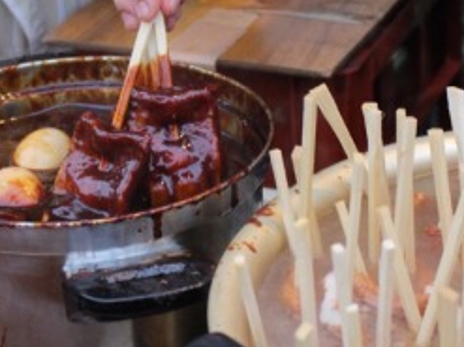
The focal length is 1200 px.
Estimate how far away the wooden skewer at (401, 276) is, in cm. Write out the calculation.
Endpoints: (379, 208), (416, 332)
True span ≈ 9.5 cm
Span in the image = √((416 − 379)² + (332 − 208)²) = 129 px
Depth = focal length × true span ÷ span in the image = 1200 × 9.5 ÷ 129 = 88.4 cm
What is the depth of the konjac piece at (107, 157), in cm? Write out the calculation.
Endpoints: (119, 129), (89, 210)
True span ≈ 7.4 cm
Span in the image = √((119 − 89)² + (210 − 129)²) = 86 px
Depth = focal length × true span ÷ span in the image = 1200 × 7.4 ÷ 86 = 103.3 cm
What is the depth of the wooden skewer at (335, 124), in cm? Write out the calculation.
Endpoints: (317, 86), (354, 158)
True span ≈ 6.5 cm
Span in the image = √((354 − 317)² + (158 − 86)²) = 81 px
Depth = focal length × true span ÷ span in the image = 1200 × 6.5 ÷ 81 = 96.3 cm
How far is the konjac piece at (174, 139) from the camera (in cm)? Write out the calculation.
Endpoints: (174, 86), (174, 202)
True span ≈ 10.2 cm
Span in the image = 202 − 86 = 116 px
Depth = focal length × true span ÷ span in the image = 1200 × 10.2 ÷ 116 = 105.5 cm
